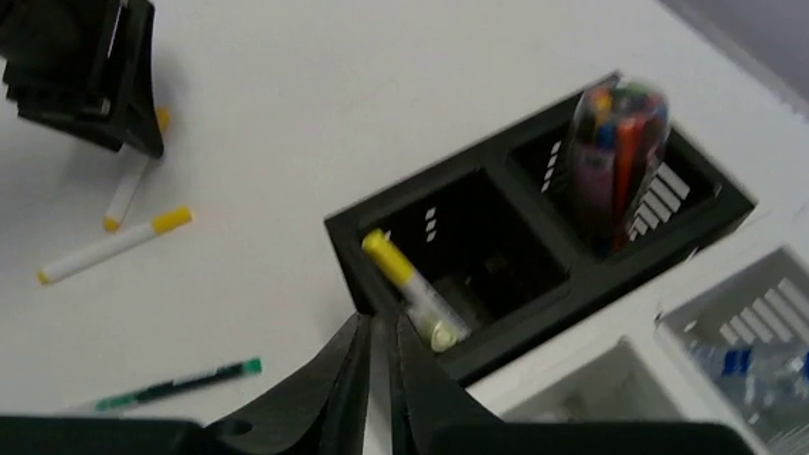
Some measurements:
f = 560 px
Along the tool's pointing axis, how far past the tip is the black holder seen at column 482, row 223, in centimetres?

14.1

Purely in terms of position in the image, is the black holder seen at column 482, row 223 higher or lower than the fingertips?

higher

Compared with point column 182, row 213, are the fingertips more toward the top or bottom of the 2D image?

bottom

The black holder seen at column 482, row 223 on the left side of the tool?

no

